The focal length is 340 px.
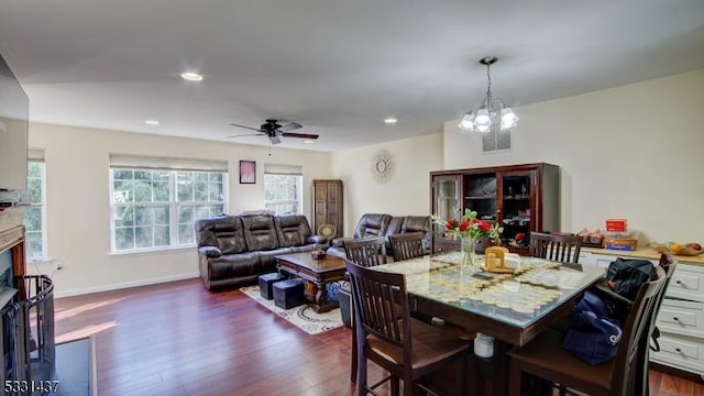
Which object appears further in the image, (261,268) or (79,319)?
(261,268)

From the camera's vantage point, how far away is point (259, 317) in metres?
3.84

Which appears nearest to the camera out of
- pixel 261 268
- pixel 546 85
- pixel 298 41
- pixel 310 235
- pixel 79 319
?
pixel 298 41

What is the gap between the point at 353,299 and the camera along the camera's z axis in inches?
76.7

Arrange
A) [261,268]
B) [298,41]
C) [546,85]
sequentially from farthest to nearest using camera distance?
[261,268], [546,85], [298,41]

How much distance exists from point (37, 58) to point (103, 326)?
107 inches

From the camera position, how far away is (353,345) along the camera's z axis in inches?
96.7

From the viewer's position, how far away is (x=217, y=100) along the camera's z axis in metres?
3.47

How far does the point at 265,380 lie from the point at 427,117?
11.1ft

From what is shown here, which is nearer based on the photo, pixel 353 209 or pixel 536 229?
pixel 536 229

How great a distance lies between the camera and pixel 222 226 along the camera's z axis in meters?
5.61

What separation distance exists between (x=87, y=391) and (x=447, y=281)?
8.66 ft

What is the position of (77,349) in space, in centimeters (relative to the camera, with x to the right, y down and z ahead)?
(-248, 137, 304)

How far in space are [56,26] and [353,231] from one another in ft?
18.8

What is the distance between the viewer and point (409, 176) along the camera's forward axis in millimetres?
5906

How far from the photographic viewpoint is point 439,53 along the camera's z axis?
2.36 m

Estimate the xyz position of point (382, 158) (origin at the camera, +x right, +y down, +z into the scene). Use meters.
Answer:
(0.58, -0.75, 6.43)

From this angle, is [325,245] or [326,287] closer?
[326,287]

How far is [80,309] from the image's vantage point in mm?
4133

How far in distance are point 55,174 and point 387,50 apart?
494 centimetres

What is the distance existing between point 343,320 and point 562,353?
232cm

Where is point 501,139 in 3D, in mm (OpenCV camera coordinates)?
(1786, -705, 4027)

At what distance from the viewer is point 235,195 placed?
6.25 metres
